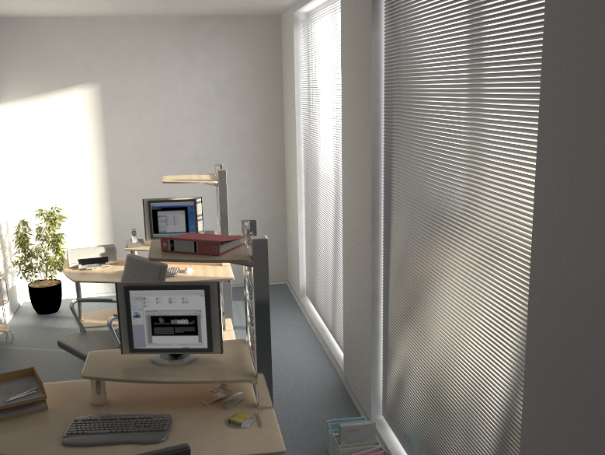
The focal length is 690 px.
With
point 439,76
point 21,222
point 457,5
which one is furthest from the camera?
point 21,222

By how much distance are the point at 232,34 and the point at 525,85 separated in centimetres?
543

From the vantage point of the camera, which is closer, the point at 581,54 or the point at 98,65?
the point at 581,54

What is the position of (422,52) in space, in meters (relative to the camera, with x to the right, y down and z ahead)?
(0.60, -0.87, 3.48)

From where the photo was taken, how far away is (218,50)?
7.45 metres

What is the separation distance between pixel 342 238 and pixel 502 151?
9.29 feet

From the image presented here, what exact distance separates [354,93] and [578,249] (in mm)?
2733

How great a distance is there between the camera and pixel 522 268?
255cm

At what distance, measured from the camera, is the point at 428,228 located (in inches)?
138

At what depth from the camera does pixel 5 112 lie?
23.6 feet

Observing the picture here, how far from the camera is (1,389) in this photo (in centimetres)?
339

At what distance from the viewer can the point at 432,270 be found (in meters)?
3.48

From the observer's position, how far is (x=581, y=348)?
2.07 metres

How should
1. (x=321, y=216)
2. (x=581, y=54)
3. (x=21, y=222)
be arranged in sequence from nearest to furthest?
1. (x=581, y=54)
2. (x=321, y=216)
3. (x=21, y=222)

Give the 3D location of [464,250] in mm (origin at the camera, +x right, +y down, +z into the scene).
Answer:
(721, 105, 3083)

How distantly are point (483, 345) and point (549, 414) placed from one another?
26.4 inches

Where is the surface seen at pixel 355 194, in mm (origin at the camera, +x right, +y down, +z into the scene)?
(359, -226, 4696)

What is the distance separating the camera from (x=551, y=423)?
2257 millimetres

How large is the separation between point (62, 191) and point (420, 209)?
501cm

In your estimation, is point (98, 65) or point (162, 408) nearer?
point (162, 408)

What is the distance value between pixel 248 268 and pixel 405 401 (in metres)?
1.28

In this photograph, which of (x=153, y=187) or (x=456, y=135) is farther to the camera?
(x=153, y=187)

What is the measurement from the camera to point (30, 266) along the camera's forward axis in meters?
6.96
